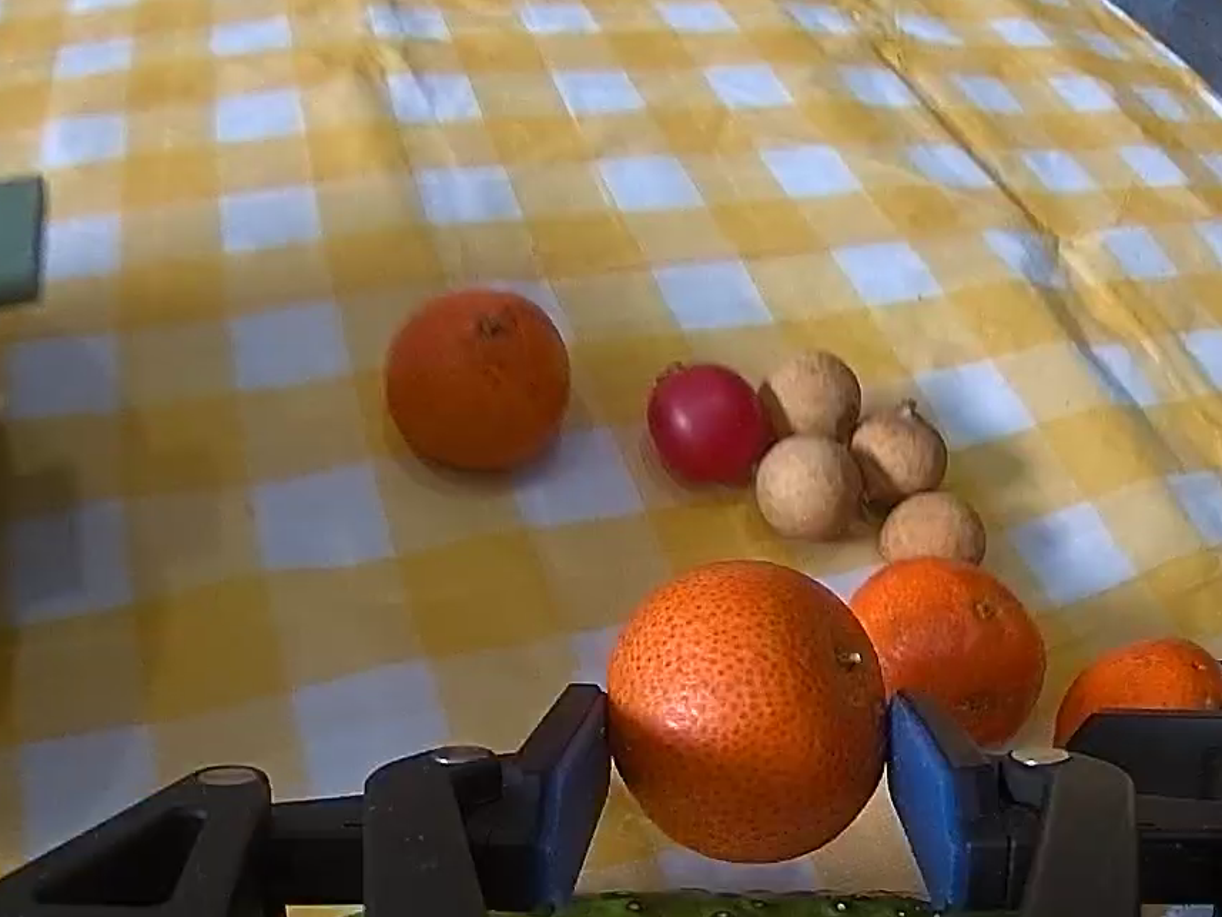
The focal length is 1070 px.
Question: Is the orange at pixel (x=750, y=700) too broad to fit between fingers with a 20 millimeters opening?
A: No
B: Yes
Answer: B: Yes

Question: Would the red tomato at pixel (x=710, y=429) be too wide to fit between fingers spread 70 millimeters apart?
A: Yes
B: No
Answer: B: No

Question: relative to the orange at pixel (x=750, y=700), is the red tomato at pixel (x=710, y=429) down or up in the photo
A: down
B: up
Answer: B: up

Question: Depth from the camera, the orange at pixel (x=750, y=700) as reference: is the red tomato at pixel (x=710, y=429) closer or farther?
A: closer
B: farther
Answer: B: farther

